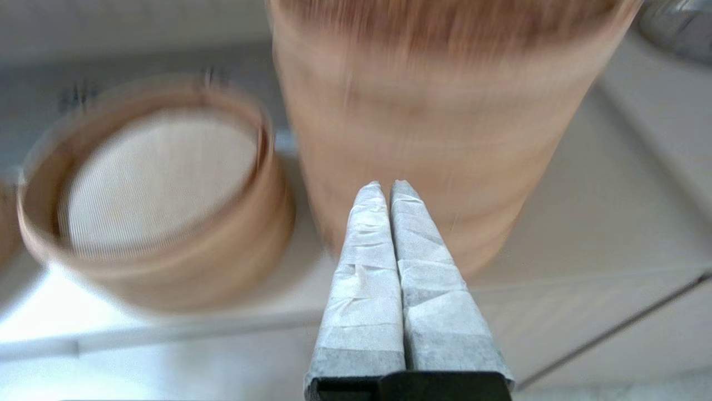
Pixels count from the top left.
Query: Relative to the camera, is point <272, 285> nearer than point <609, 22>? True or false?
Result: False.
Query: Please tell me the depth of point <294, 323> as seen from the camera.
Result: 0.445 meters.
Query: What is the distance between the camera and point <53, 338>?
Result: 0.436 meters.
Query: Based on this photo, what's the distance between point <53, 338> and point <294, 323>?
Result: 0.297 meters.
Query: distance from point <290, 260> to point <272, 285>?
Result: 0.041 meters.
